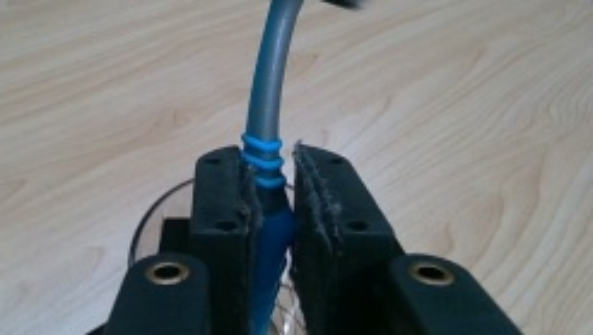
Q: Estimate how far from the lens the spot at pixel (471, 42) is.
A: 456 millimeters.
Q: The spot at pixel (507, 104) is how far from the camera?
A: 417 millimeters.
Q: Estimate, in the real 3D scene, the distance from the spot at pixel (427, 148) to the spot at pixel (507, 104).
A: 88 millimeters or so.
Q: Figure out whether the spot at pixel (562, 189) or the spot at pixel (505, 268) is nearer the camera.
A: It looks like the spot at pixel (505, 268) is nearer.
Q: Distance of the spot at pixel (427, 148) from the lens?
A: Estimated at 371 millimeters.
Q: Camera distance of the spot at pixel (406, 237)?
A: 322 millimeters, roughly.
Q: Now find how far the spot at pixel (471, 42) is from the spot at pixel (398, 160).
A: It's about 158 millimeters.
Q: If you stretched a string from the spot at pixel (406, 237) straight to the spot at pixel (562, 189), how long would it be?
A: Close to 126 millimeters.
